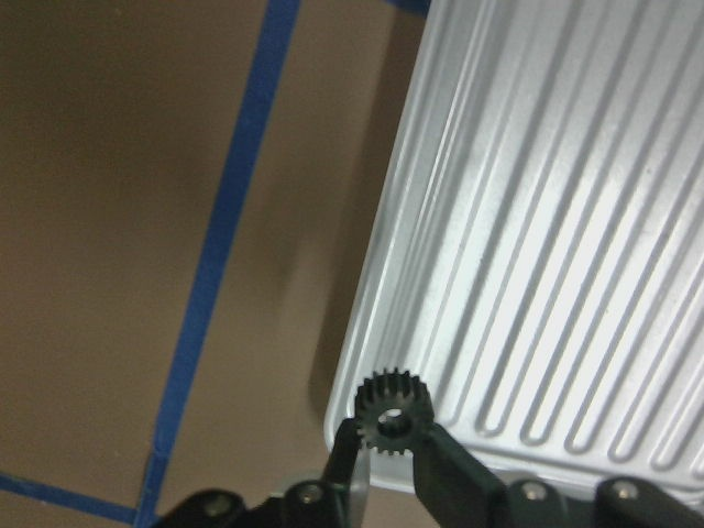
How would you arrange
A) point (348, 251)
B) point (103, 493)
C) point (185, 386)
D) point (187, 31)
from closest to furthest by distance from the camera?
point (187, 31)
point (348, 251)
point (185, 386)
point (103, 493)

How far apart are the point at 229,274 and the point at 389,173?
7.0 centimetres

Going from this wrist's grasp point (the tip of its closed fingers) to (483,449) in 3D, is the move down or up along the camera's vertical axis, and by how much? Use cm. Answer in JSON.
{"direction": "down", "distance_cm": 2.0}

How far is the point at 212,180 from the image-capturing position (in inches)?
6.94

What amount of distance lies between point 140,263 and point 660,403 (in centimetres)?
21.3

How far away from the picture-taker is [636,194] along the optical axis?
17.6 centimetres

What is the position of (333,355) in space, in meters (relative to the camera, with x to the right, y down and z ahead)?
(-0.010, 0.037, 0.200)

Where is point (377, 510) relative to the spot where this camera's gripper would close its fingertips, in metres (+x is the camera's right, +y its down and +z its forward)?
(-0.002, 0.053, 0.070)

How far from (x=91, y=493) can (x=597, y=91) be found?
0.855ft

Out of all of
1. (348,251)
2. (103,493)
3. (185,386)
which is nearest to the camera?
(348,251)

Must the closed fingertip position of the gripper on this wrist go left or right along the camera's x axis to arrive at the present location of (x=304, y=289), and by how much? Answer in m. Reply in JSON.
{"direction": "left", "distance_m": 0.031}

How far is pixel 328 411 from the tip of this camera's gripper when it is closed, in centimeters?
5.3

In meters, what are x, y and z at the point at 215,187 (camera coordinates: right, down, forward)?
(-0.050, -0.025, 0.177)

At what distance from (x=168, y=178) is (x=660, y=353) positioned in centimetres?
19.7

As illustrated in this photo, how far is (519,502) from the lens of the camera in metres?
0.100

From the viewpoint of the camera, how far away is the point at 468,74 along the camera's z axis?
0.162 meters

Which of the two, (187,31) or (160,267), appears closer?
(187,31)

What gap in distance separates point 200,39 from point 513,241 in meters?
0.125

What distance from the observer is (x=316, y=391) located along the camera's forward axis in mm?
206

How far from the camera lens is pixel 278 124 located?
0.556 ft

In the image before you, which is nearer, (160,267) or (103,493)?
(160,267)

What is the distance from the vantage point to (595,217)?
0.179m

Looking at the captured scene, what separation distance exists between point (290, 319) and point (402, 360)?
0.046 meters

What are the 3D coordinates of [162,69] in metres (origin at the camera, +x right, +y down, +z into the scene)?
(-0.063, -0.061, 0.164)

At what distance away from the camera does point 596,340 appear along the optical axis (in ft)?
0.646

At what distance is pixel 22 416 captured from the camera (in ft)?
0.695

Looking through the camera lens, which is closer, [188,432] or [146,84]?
[146,84]
